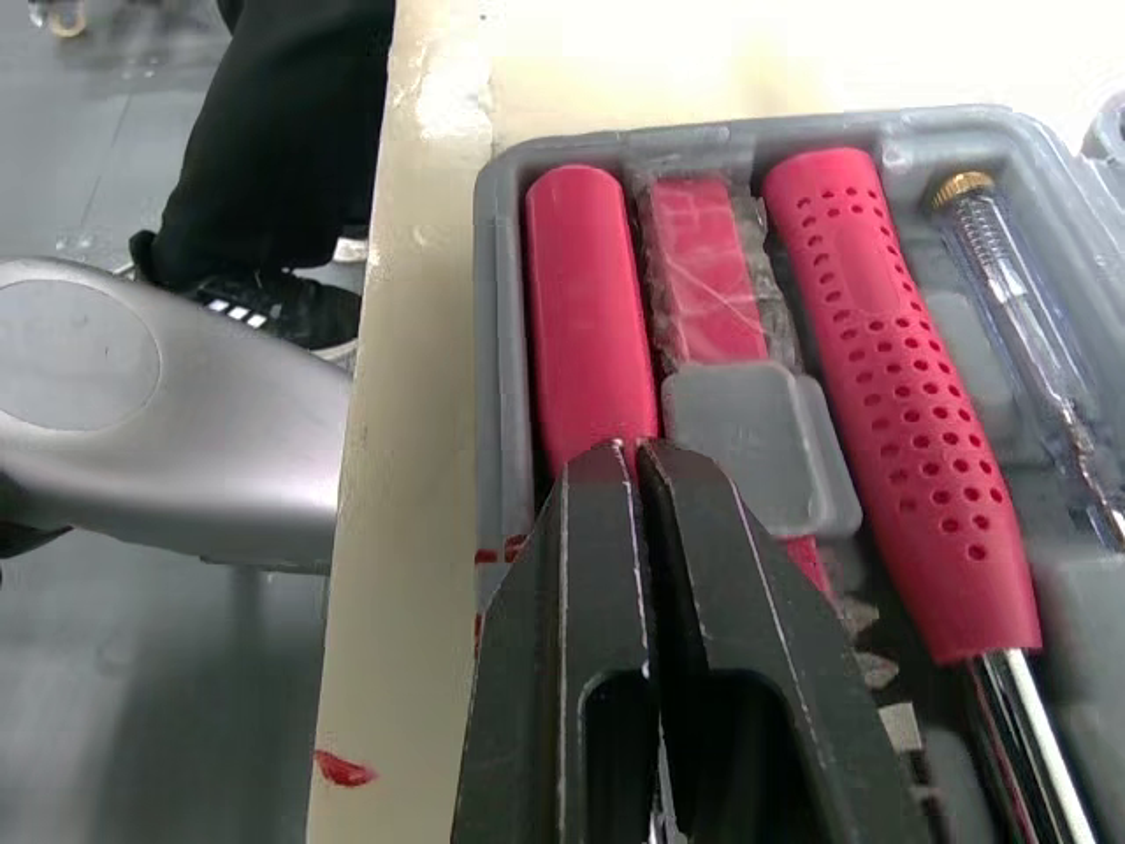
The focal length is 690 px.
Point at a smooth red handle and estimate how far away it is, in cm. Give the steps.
Position in the image: (589, 299)
Opposite edges: (532, 326), (641, 309)
Apparent span = sqrt((641 - 532)**2 + (326 - 309)**2) = 110 px
True span ~ 1.9 cm
Distance = focal length * true span / apparent span = 690 * 1.9 / 110 = 11.9 cm
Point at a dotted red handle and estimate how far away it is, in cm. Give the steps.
Position in the image: (879, 405)
Opposite edges: (839, 429), (962, 386)
Apparent span = sqrt((962 - 839)**2 + (429 - 386)**2) = 130 px
True span ~ 2.0 cm
Distance = focal length * true span / apparent span = 690 * 2.0 / 130 = 10.6 cm
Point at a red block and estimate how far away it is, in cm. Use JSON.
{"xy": [704, 291], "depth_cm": 11.7}
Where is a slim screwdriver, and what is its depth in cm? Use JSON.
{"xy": [1020, 336], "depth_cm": 11.5}
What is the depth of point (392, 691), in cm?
10.5
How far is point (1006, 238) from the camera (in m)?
0.12
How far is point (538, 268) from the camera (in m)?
0.12
